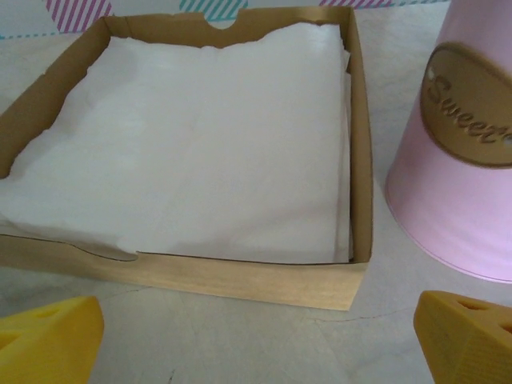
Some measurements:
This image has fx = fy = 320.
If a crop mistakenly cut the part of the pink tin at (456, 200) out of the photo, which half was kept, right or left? Left
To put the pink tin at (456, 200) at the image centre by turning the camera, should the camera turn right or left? Right
